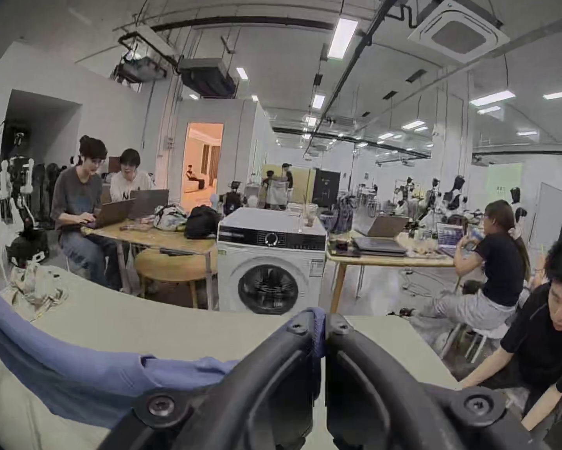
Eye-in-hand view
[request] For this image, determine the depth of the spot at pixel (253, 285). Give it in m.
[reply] Its depth is about 1.24 m.
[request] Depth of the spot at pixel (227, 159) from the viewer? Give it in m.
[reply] 5.78 m.
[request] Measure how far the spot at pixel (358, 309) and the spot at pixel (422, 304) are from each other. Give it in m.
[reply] It comes to 0.75 m.
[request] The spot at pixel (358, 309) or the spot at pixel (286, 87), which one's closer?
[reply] The spot at pixel (358, 309) is the nearer one.
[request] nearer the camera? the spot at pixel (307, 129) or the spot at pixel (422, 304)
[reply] I'd say the spot at pixel (422, 304).
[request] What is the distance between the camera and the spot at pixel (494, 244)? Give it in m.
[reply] 0.82 m from the camera.
